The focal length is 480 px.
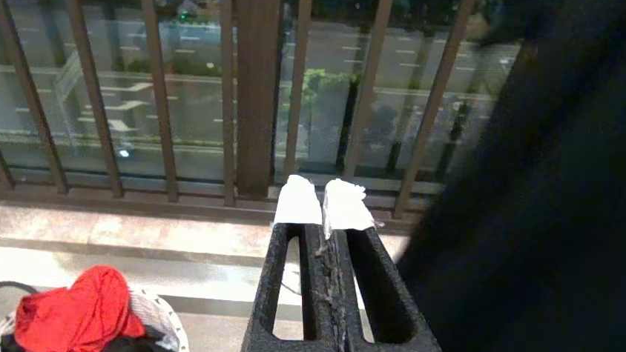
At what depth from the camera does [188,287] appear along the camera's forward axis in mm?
1183

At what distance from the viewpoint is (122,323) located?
2.741 ft

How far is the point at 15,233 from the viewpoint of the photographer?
3.448ft

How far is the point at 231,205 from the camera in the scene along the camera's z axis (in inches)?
43.44

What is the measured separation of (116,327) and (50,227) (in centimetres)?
37.2

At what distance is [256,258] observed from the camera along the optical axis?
3.487ft

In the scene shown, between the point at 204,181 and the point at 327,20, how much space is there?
1.560 feet

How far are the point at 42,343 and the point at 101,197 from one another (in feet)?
1.331

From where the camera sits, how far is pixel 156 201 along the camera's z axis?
1.093 meters

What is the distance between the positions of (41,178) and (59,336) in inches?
18.71

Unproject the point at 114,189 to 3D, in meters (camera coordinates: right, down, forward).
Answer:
(-0.463, 0.031, 1.095)

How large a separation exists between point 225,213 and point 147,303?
0.293 m

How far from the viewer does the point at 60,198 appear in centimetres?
109.5

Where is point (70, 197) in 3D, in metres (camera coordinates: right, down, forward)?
(-0.571, 0.050, 1.094)

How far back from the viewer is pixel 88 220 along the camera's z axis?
3.533 feet

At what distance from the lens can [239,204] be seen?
1.111 m

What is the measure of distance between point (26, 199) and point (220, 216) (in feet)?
1.538

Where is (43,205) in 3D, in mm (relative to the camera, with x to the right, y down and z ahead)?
(-640, 70, 1097)
